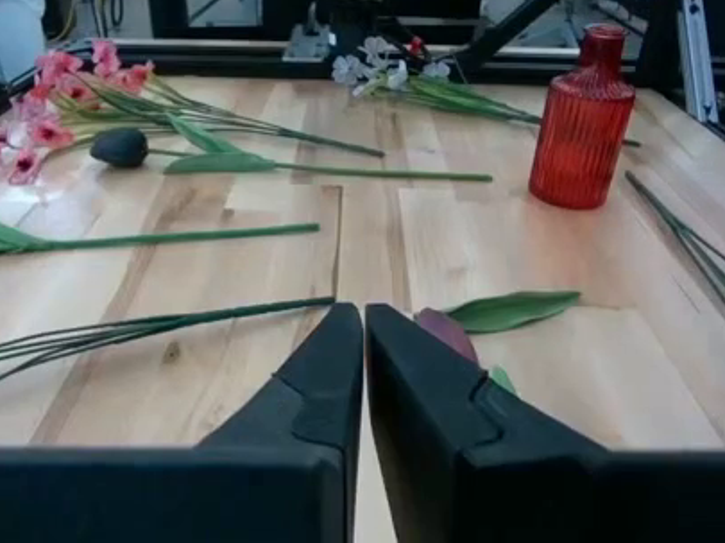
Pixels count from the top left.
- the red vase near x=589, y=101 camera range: 39.7 centimeters.
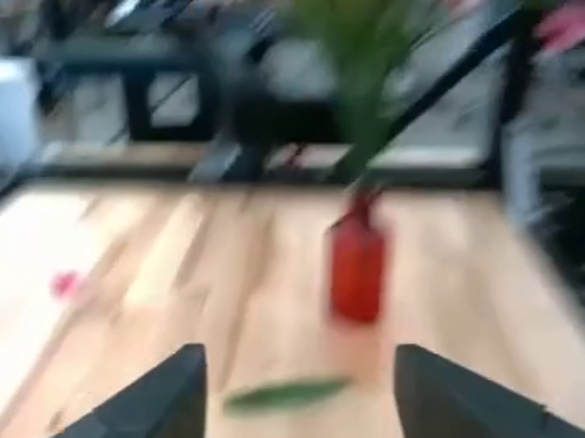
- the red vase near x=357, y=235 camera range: 47.5 centimeters.
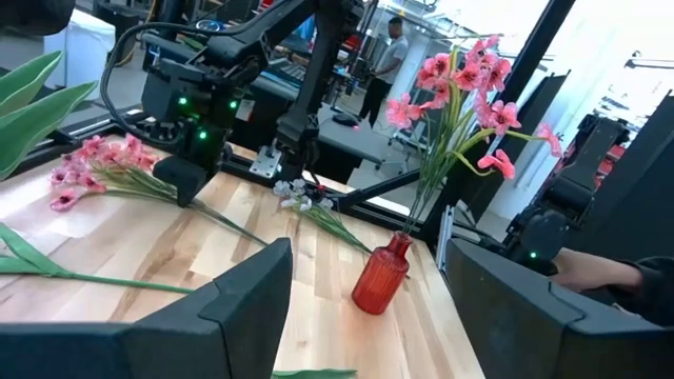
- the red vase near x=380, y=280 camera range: 49.2 centimeters.
